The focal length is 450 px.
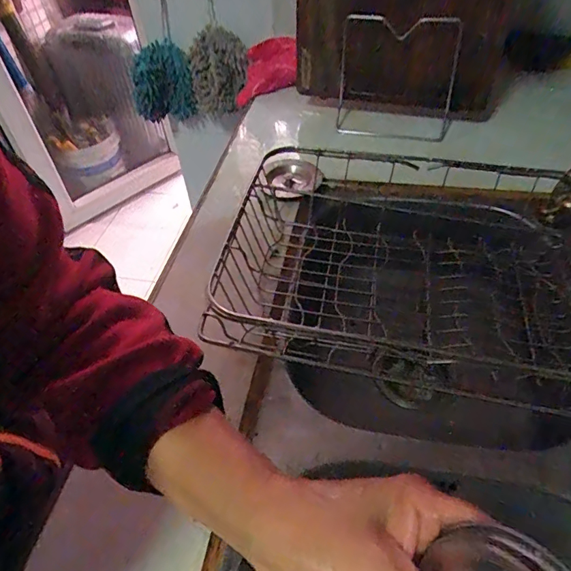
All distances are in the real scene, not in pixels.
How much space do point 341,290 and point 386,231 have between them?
3.87 inches

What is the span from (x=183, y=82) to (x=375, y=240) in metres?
0.665

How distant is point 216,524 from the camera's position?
218 millimetres

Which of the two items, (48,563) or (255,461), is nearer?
(255,461)

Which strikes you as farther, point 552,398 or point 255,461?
point 552,398

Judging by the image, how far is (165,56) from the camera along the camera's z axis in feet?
3.094

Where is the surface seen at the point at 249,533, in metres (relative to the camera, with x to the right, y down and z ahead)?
(-0.016, 0.112, 0.203)

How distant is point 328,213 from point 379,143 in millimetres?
196

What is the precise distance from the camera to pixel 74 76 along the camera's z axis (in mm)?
1747

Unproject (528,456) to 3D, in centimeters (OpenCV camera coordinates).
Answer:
(19.5, 13.8, 36.1)

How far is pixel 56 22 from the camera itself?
1.751 meters

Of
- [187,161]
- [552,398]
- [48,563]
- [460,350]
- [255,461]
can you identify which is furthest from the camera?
[187,161]

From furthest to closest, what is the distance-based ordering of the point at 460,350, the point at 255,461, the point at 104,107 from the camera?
the point at 104,107 → the point at 460,350 → the point at 255,461

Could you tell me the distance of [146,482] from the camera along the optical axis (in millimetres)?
246

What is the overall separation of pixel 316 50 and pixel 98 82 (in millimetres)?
1413

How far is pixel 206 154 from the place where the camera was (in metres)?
1.052

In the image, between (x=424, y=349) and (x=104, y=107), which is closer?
(x=424, y=349)

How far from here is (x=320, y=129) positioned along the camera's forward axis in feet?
2.382

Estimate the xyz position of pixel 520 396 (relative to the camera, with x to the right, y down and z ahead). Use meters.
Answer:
(0.191, 0.090, 0.364)

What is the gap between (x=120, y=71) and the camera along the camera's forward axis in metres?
1.719

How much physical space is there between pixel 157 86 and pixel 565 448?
96.9 centimetres

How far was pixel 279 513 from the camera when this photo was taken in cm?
19.7

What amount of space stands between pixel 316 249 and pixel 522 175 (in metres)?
0.231
